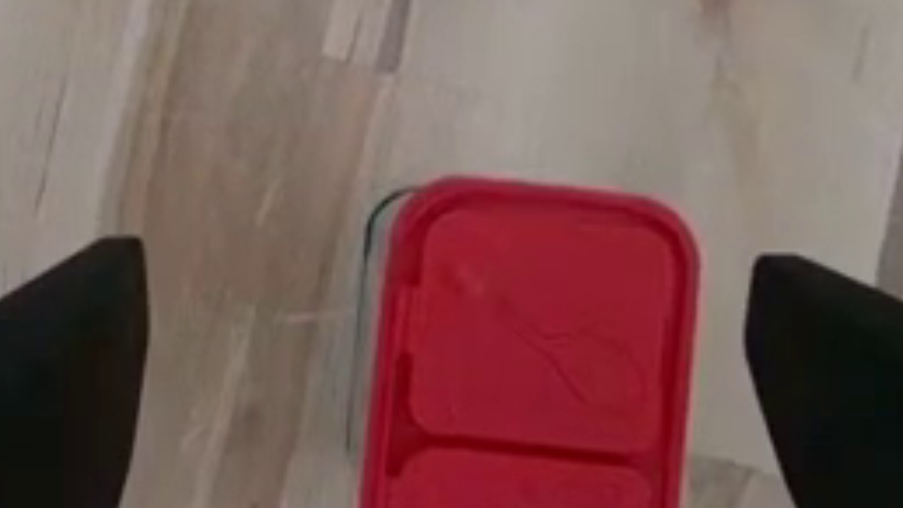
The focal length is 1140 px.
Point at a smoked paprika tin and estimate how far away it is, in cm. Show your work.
Location: (526, 401)
Edges: (368, 390), (685, 419)
Apparent span = √((685 - 368)² + (419 - 390)²) = 318 px
True span ≈ 4.9 cm
Depth = focal length · true span / apparent span = 1140 · 4.9 / 318 = 17.6 cm
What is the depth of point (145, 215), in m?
0.25
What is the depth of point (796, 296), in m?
0.10
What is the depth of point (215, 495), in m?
0.24
